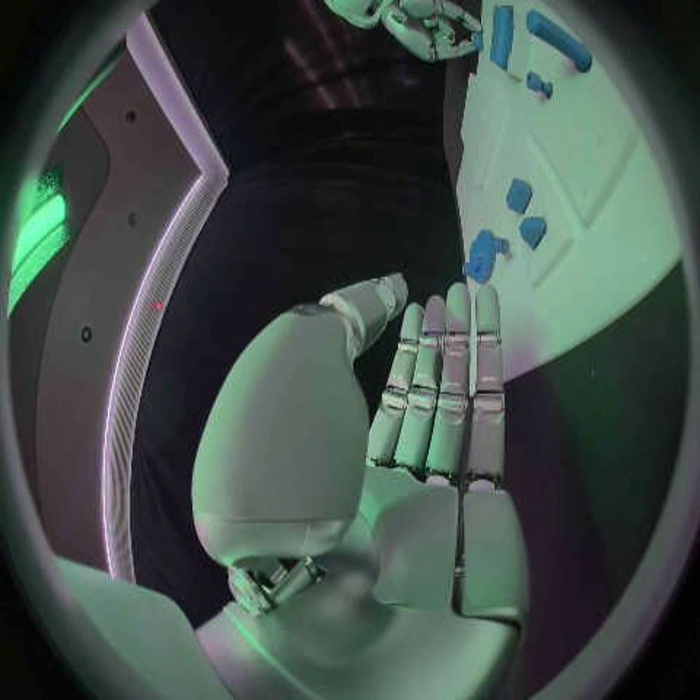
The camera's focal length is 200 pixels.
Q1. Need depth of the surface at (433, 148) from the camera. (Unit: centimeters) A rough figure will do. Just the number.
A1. 94

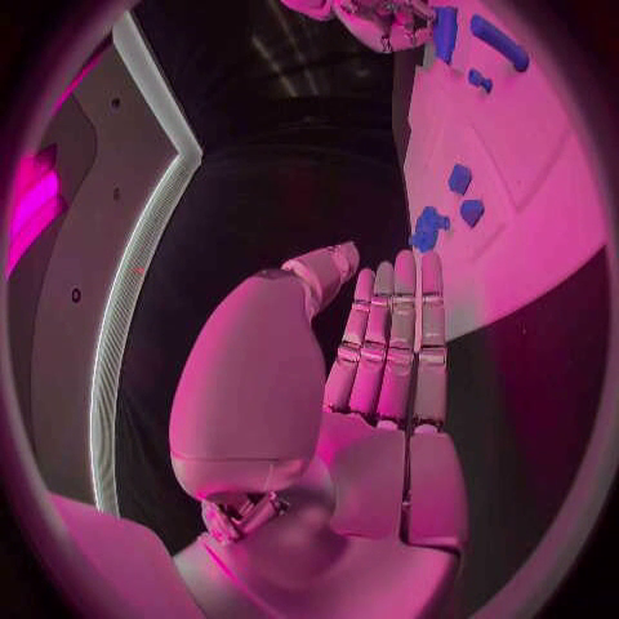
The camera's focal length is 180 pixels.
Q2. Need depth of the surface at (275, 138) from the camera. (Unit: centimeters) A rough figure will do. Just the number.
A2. 113

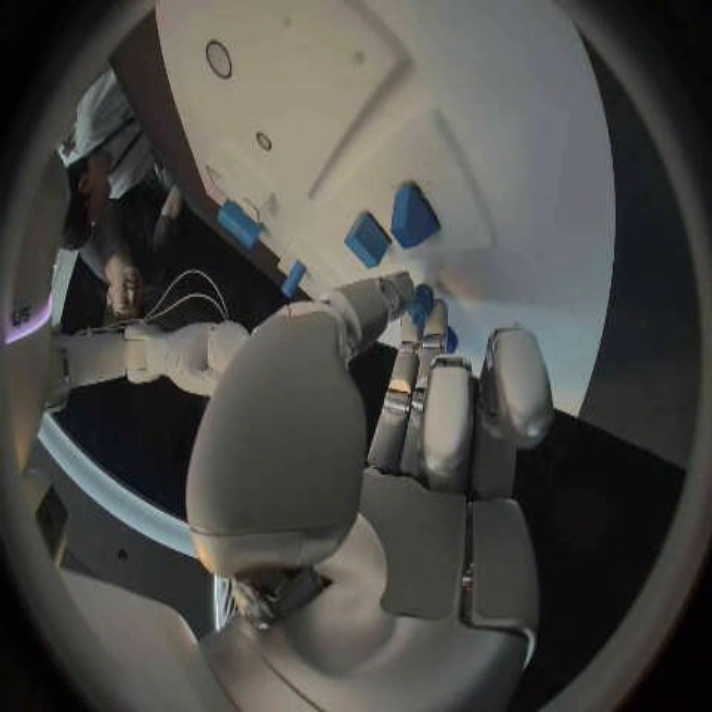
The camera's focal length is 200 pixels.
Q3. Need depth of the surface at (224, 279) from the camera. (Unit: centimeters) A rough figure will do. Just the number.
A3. 61

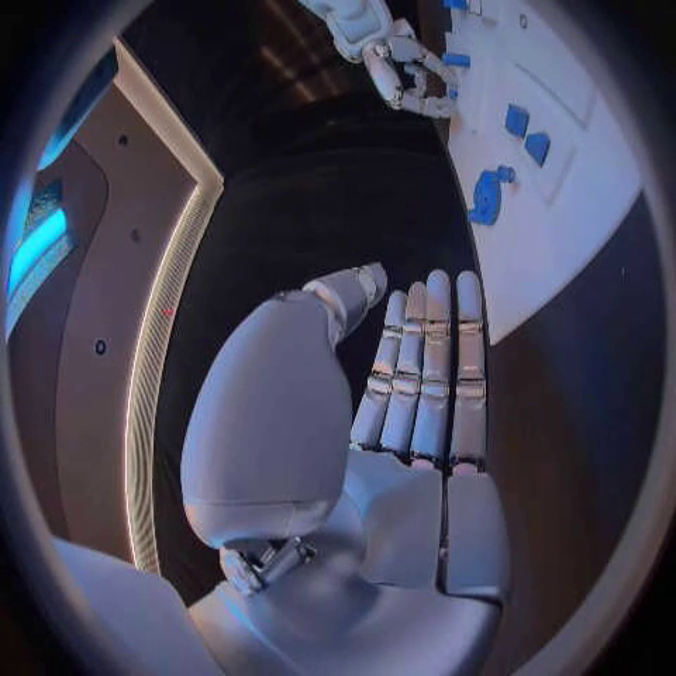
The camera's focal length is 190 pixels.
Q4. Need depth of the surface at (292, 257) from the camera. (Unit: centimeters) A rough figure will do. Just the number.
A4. 89

